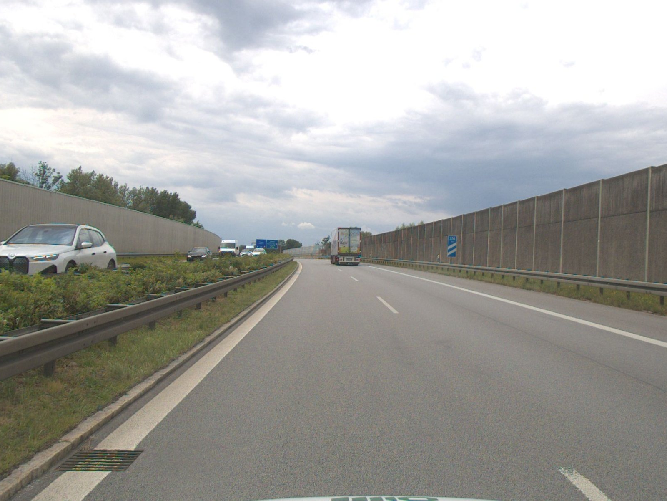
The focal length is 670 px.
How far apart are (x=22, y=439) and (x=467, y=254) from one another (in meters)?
45.9

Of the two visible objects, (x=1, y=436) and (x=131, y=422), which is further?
(x=131, y=422)

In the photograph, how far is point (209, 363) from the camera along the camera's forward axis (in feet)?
29.9

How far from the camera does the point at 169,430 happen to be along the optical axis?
19.0ft

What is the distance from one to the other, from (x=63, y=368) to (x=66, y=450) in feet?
8.48

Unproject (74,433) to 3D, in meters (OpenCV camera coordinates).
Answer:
(-2.05, 1.38, 5.41)

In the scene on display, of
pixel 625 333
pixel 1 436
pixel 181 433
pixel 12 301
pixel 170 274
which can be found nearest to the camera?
pixel 1 436

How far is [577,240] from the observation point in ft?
93.3

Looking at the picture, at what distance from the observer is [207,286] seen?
14975 mm

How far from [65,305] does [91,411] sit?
2335 mm

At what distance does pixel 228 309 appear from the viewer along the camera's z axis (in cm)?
1540

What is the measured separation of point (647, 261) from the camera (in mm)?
22314

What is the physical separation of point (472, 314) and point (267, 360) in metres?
8.08

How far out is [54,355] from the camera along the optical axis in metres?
6.06

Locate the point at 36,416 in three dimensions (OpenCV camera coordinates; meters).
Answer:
(-2.43, 1.29, 5.57)

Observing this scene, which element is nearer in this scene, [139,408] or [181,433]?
[181,433]

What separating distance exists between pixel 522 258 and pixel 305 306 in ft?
68.2

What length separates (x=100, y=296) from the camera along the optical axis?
886 centimetres

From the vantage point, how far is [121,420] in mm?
6076

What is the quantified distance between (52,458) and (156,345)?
463cm

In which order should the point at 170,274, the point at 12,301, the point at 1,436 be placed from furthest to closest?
the point at 170,274
the point at 12,301
the point at 1,436

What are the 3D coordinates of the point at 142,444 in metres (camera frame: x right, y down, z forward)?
(-1.51, 1.45, 5.36)

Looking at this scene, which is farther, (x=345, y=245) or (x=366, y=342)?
(x=345, y=245)
